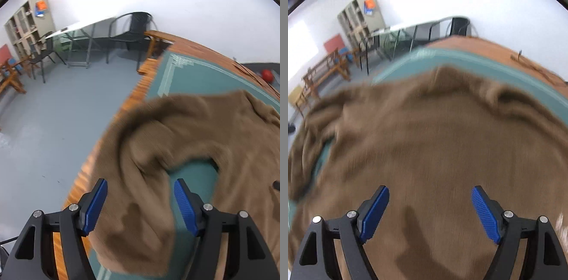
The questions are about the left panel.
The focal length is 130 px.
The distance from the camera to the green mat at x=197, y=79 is 0.33 metres.
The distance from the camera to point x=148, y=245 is 0.13 metres.
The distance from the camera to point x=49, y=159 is 1.03 metres.
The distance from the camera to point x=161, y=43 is 1.46 metres.
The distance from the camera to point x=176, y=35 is 1.34 metres.
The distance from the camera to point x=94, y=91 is 1.41 metres.
